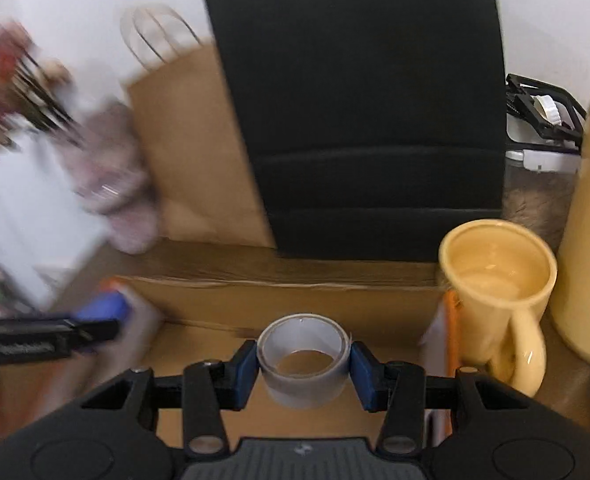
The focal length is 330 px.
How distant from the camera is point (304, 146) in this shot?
11.67 inches

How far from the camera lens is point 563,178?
0.701ft

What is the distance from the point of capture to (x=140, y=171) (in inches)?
18.06

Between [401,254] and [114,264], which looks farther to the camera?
[114,264]

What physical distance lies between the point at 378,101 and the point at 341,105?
32mm

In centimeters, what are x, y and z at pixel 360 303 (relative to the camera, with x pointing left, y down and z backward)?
(-5.0, 4.8, -24.1)

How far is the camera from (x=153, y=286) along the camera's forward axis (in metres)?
0.306

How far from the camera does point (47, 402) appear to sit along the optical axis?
222 mm

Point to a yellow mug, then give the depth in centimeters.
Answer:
(498, 287), 22.6 centimeters

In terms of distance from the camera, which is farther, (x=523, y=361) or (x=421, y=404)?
(x=523, y=361)

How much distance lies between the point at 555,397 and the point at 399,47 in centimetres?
29.7

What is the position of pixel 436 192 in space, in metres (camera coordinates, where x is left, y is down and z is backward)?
(-0.127, -0.045, -0.275)

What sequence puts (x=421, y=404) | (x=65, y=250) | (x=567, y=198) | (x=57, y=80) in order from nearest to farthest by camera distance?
1. (x=421, y=404)
2. (x=567, y=198)
3. (x=57, y=80)
4. (x=65, y=250)

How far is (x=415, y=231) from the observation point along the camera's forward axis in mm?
307

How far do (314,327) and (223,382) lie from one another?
0.065m

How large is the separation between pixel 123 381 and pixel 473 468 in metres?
0.088

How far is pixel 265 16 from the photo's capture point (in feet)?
0.756

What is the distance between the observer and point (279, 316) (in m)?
0.279
